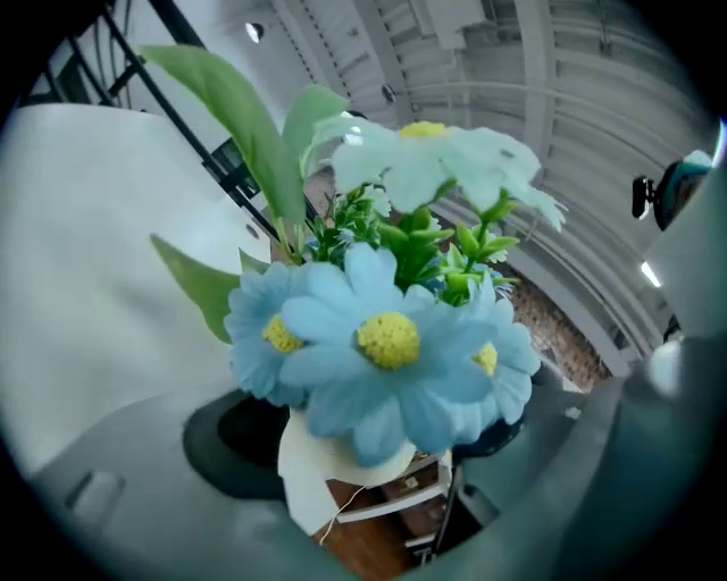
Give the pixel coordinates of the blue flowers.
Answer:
(386,340)

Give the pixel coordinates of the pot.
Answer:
(324, 470)

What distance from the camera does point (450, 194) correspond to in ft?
7.438
